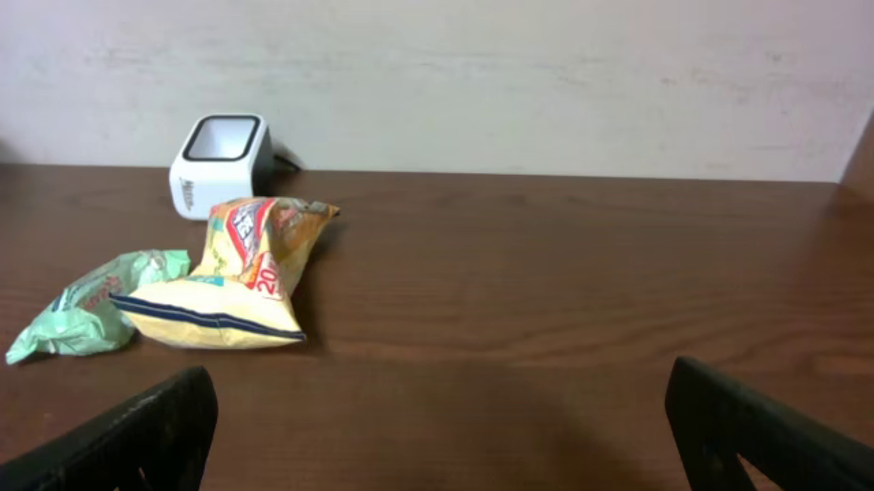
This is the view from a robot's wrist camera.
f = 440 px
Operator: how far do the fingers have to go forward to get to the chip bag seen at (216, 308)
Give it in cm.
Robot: 17.2
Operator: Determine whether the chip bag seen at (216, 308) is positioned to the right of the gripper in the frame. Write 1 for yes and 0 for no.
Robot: 0
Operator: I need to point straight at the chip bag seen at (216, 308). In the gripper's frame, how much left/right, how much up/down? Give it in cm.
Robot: left: 14.3, then down: 8.8
